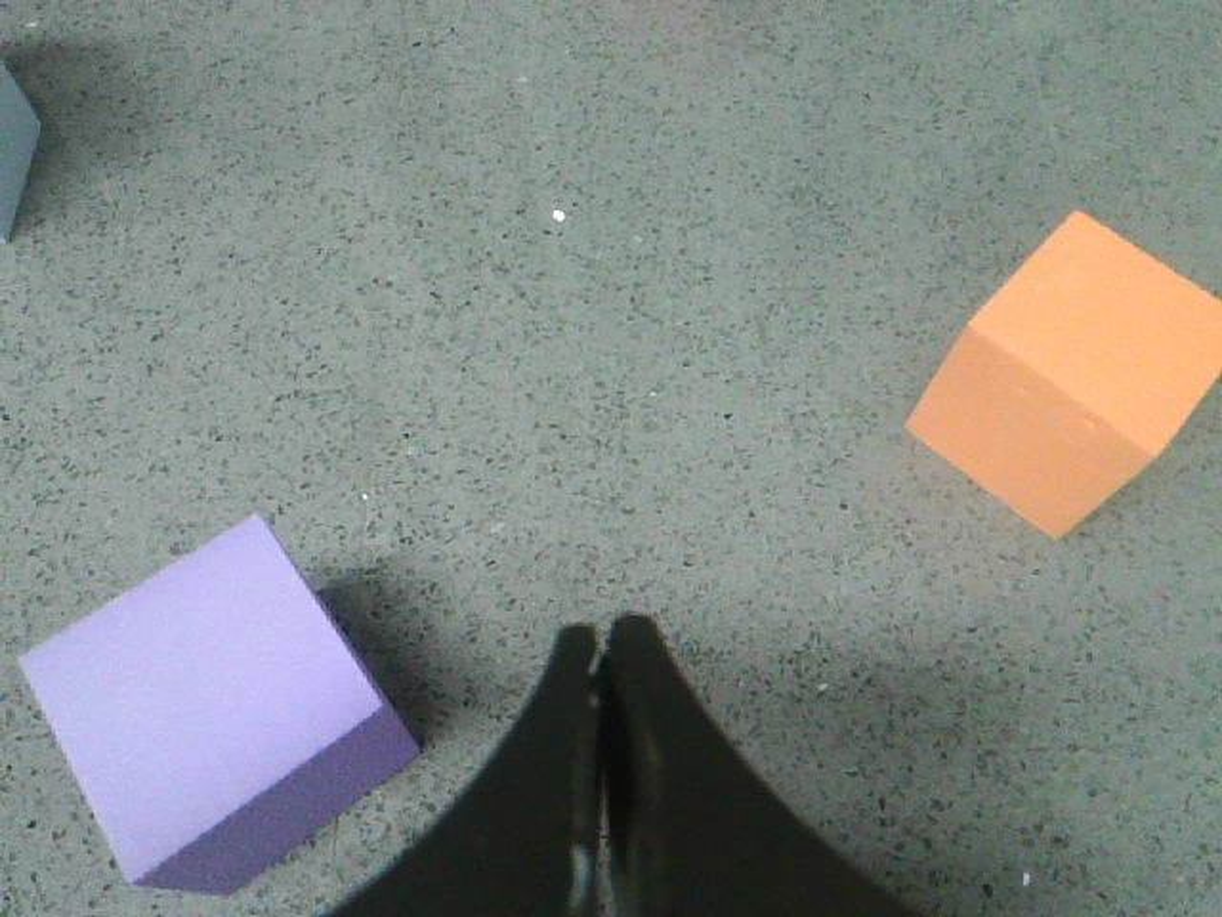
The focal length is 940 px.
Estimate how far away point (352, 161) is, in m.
0.37
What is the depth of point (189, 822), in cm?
20.2
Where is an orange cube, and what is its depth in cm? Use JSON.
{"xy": [1072, 381], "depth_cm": 25.9}
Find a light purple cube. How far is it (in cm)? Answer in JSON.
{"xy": [218, 717], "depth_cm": 21.2}
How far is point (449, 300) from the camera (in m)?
0.34
